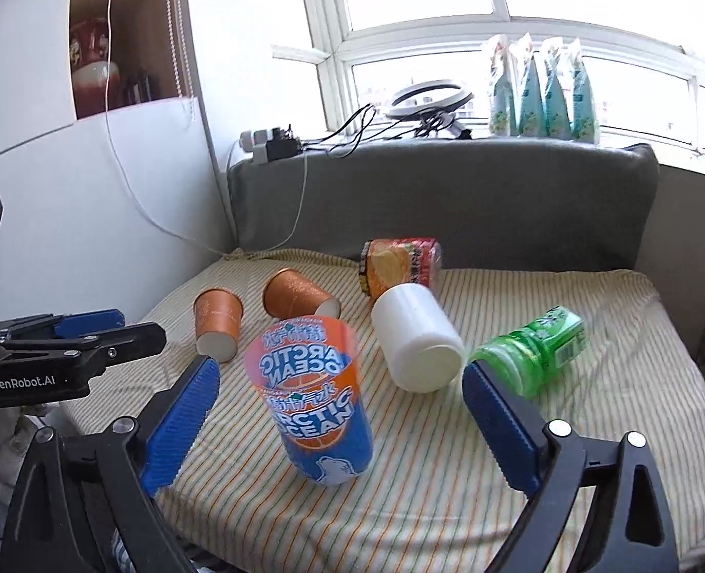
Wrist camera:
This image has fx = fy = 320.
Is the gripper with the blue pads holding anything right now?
No, nothing
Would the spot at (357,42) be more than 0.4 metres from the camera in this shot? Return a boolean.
true
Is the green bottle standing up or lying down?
The green bottle is lying on its side.
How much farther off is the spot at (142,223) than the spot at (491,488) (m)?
0.320 metres
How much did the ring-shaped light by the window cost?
Can't tell from the photo
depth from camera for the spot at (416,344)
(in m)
0.250 metres
